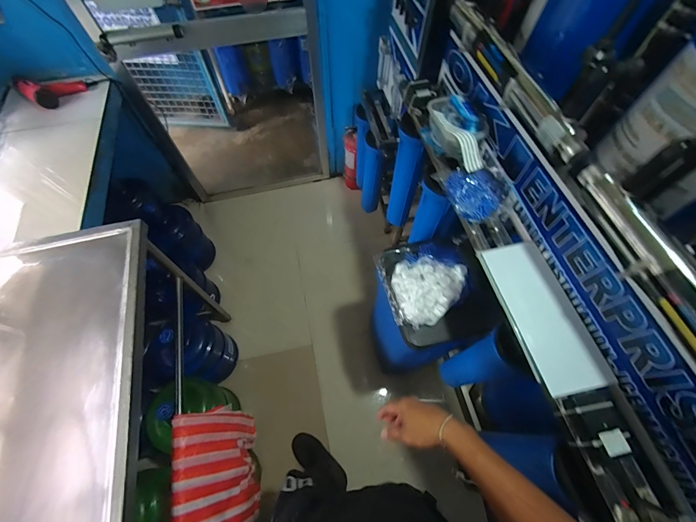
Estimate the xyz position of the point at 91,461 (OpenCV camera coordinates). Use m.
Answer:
(-0.554, 0.433, 0.644)

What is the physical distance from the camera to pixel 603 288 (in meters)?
0.537

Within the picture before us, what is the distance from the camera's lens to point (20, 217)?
3.763ft

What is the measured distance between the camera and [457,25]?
29.55 inches

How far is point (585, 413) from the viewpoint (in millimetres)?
498

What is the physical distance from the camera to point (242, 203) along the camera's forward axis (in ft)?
6.441

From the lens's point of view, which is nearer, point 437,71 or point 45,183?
point 437,71

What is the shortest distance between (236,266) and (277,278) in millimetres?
279

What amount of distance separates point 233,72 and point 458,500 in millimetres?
2681

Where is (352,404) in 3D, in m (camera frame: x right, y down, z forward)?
(0.024, 0.717, 1.485)

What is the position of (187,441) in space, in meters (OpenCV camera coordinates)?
(-0.484, 0.546, 0.902)

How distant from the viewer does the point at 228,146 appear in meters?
2.261

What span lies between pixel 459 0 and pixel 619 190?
620 mm

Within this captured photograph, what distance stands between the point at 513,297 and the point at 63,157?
67.02 inches

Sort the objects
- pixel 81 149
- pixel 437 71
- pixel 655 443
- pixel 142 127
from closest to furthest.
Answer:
1. pixel 655 443
2. pixel 437 71
3. pixel 81 149
4. pixel 142 127

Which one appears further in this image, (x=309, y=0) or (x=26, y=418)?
(x=309, y=0)

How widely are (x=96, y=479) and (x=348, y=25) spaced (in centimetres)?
174.1

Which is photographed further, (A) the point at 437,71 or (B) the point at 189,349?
(B) the point at 189,349

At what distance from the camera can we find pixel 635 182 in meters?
0.461

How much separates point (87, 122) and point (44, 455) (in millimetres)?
1185

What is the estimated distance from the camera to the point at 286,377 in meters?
1.565

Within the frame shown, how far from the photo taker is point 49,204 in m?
1.178

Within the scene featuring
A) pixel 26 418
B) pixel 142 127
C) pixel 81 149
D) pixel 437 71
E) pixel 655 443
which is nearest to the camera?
pixel 655 443
